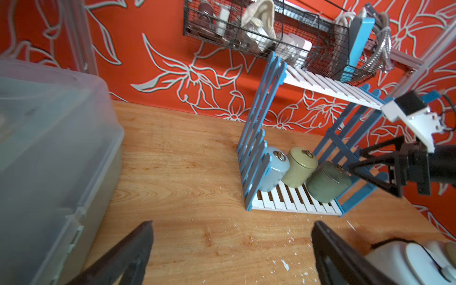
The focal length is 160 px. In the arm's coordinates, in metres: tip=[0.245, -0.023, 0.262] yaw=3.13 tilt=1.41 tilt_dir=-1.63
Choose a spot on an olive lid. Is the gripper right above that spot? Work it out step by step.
Olive lid: pixel (303, 156)
Spot straight below the gripper: below the image
Offset right in the image ≈ 0.236 m
Offset up in the image ≈ 0.264 m
Image right, in the arm's axes = (cos(yaw), sin(yaw)) = (cos(3.13), sin(3.13)) = (-1.000, 0.012)
Image up, in the arm's axes = (-sin(yaw), cos(yaw)) = (-0.012, -1.000)
Move = offset right · image right + offset up · image up = 0.236 · (-1.000, 0.012) + 0.264 · (-0.012, -1.000) = (-0.239, -0.261) m
Target = tip + move = (0.245, -0.023) + (-0.239, -0.261) = (0.006, -0.284) m
Length of the move = √((-0.239)² + (-0.261)²) = 0.354 m
Lined up (within 0.02 m)? 0.354 ≥ 0.02, so no
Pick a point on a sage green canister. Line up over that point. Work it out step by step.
Sage green canister: pixel (328, 182)
Spot straight below the gripper: below the image
Offset right in the image ≈ 0.310 m
Offset up in the image ≈ 0.223 m
Image right, in the arm's axes = (cos(yaw), sin(yaw)) = (cos(3.13), sin(3.13)) = (-1.000, 0.012)
Image up, in the arm's axes = (-sin(yaw), cos(yaw)) = (-0.012, -1.000)
Move = offset right · image right + offset up · image up = 0.310 · (-1.000, 0.012) + 0.223 · (-0.012, -1.000) = (-0.313, -0.219) m
Target = tip + move = (0.245, -0.023) + (-0.313, -0.219) = (-0.068, -0.242) m
Length of the move = √((-0.313)² + (-0.219)²) = 0.382 m
Already lined up (within 0.02 m)? 0.382 ≥ 0.02, so no
